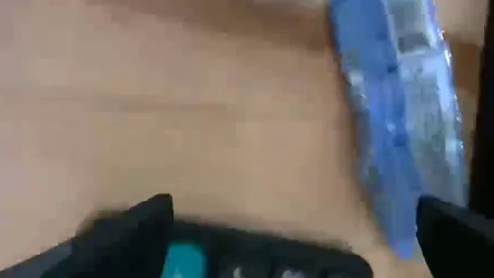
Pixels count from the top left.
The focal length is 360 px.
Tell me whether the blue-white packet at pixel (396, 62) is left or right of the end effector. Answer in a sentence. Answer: The side of the gripper that the blue-white packet at pixel (396, 62) is on is the right.
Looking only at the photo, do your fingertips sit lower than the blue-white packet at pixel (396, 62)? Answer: Yes.
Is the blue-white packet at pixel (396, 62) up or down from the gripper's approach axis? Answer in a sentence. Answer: To aim directly at the blue-white packet at pixel (396, 62), the end effector must shift, in its own frame, up.
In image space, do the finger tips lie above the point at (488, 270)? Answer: Yes.
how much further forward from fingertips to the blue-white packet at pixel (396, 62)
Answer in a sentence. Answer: The forward offset of the blue-white packet at pixel (396, 62) from the gripper's fingertips along the tool axis is 0.063 metres.
